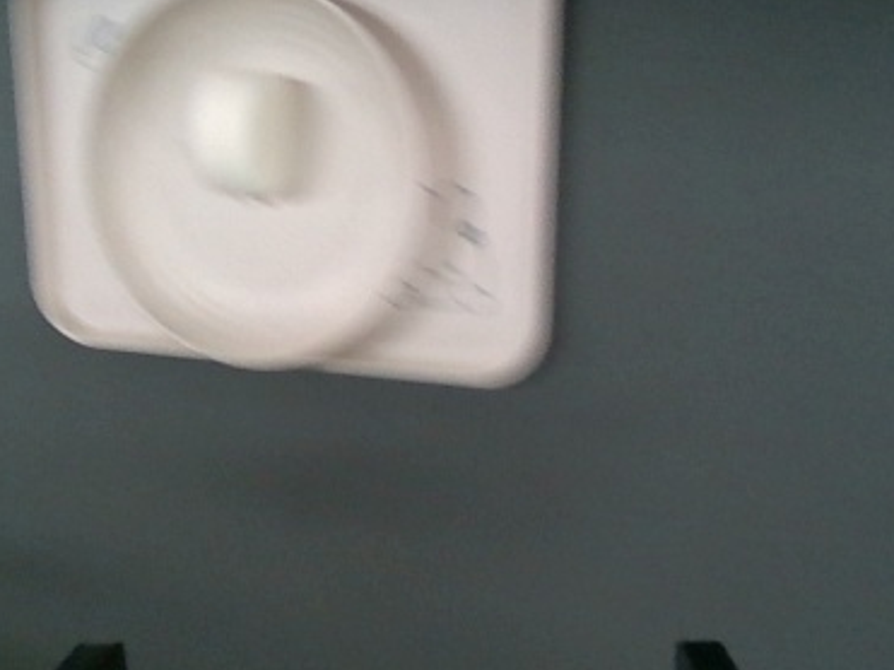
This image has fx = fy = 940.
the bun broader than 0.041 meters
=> yes
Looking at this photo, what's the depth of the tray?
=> about 0.441 meters
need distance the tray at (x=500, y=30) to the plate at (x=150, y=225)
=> about 0.222 meters
